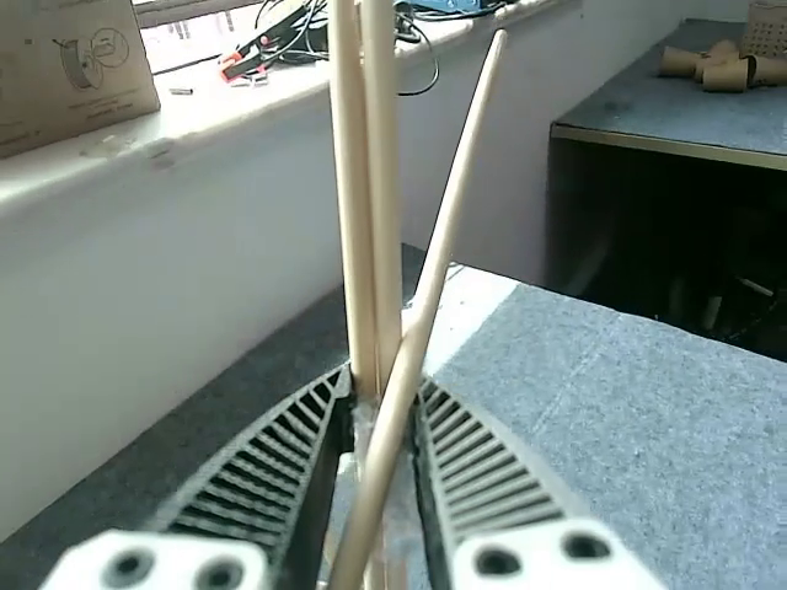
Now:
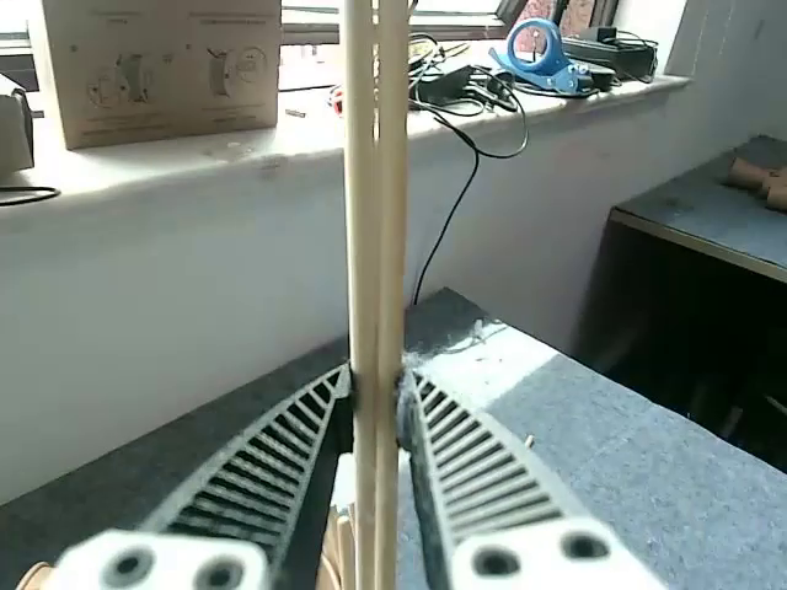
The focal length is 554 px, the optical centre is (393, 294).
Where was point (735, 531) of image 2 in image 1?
[721, 422]
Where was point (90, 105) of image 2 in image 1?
out of view
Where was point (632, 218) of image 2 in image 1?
[574, 130]
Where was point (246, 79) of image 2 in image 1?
[109, 64]
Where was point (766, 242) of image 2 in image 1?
[709, 125]
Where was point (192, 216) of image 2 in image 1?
[83, 227]
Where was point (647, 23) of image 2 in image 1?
out of view
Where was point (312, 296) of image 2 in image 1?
[250, 283]
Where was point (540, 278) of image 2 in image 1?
[492, 211]
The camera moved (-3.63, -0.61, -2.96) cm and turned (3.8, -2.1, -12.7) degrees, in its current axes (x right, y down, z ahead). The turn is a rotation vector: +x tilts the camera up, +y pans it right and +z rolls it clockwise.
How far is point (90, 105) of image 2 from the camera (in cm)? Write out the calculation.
Same point in image 1: out of view, so can't triangulate
Depth: about 41.4 cm
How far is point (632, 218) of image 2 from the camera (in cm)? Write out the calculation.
Same point in image 1: (574, 130)
Lens distortion: small
Without the rotation = (574, 130) rotated by (-3.8, 2.1, 12.7) degrees = (621, 213)
Parallax in x = 621 - 632 = -11 px
Pixels from centre = 621 - 393 = 228 px
Depth = (focal length * move right - pixels from centre * move ahead) / parallax = (554 * (-3.63) - 228 * (-2.96)) / (-11) = (-2011.02 - (-674.88)) / (-11) = -1336.14 / (-11) = 121.5 cm
